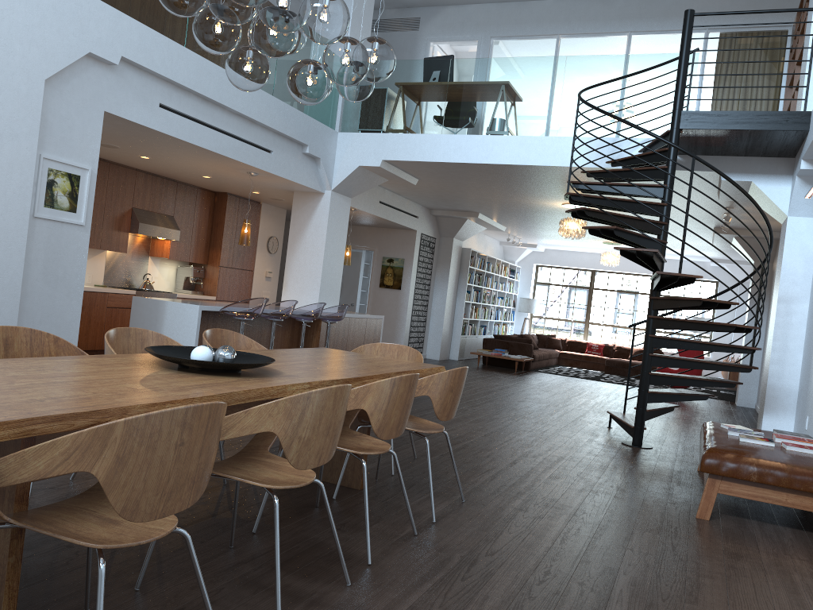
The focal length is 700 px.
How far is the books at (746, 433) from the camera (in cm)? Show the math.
Endpoints: (727, 431), (764, 435)
Actual size ~ 27.5 cm
Size in pixels = sqrt((764 - 727)**2 + (435 - 431)**2) = 37 px
Distance from the camera = focal length * actual size / size in pixels = 700 * 27.5 / 37 = 520.3 cm
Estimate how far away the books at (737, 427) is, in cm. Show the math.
Endpoints: (720, 425), (753, 429)
Actual size ~ 26.8 cm
Size in pixels = sqrt((753 - 720)**2 + (429 - 425)**2) = 33 px
Distance from the camera = focal length * actual size / size in pixels = 700 * 26.8 / 33 = 568.5 cm
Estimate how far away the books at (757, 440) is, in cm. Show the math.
Endpoints: (739, 438), (774, 443)
Actual size ~ 26.0 cm
Size in pixels = sqrt((774 - 739)**2 + (443 - 438)**2) = 35 px
Distance from the camera = focal length * actual size / size in pixels = 700 * 26.0 / 35 = 520.0 cm
